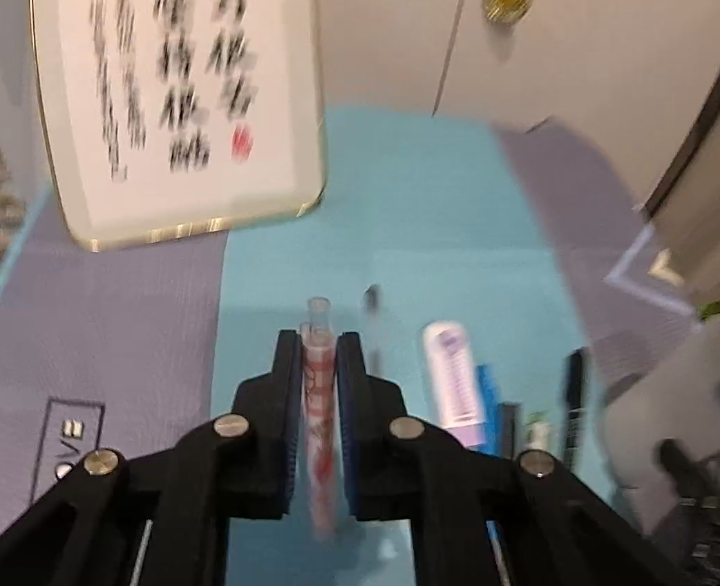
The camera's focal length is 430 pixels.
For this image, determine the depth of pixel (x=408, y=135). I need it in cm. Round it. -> 39
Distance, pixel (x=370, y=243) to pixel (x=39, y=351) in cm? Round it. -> 24
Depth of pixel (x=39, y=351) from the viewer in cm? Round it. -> 21
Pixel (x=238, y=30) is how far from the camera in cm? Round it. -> 22
